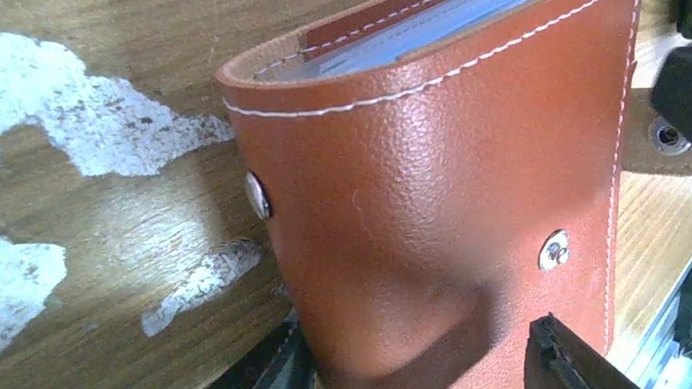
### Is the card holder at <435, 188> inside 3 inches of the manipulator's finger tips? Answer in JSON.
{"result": true}

